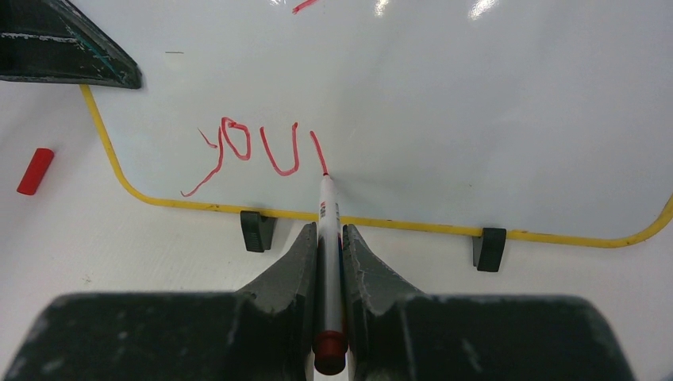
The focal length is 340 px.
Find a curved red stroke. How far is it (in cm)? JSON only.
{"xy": [290, 171], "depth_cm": 22.4}
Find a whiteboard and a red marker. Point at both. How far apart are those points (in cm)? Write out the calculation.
Whiteboard: at (482, 106), depth: about 18.2 cm
Red marker: at (43, 156), depth: about 30.6 cm
Difference across the image: about 34.2 cm
Depth difference = 30.6 - 18.2 = 12.4 cm
Straight-line distance = sqrt(difference across the image^2 + depth difference^2) = sqrt(34.2^2 + 12.4^2) = 36.4 cm
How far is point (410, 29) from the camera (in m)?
0.17
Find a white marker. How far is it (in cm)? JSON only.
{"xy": [330, 341], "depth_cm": 8.3}
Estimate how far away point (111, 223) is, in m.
0.28
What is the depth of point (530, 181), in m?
0.20
